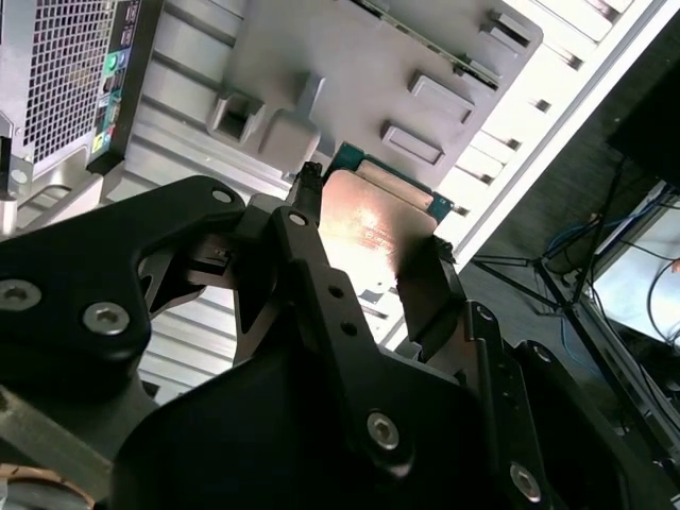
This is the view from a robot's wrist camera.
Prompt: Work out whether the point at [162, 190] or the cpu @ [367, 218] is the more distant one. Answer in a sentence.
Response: Looking at the point at [162, 190] and the cpu @ [367, 218], the one further back is the cpu @ [367, 218].

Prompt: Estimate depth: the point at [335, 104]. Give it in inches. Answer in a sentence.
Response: Looking through the camera, the point at [335, 104] is about 14.4 inches away.

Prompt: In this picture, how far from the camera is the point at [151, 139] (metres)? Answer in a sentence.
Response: The point at [151, 139] has a depth from the camera of 0.392 metres.

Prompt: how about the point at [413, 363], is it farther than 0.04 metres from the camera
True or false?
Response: true

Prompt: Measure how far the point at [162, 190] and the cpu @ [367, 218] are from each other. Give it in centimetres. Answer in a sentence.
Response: Going straight from the point at [162, 190] to the cpu @ [367, 218] covers 7.1 centimetres.

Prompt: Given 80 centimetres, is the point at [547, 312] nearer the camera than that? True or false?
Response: false

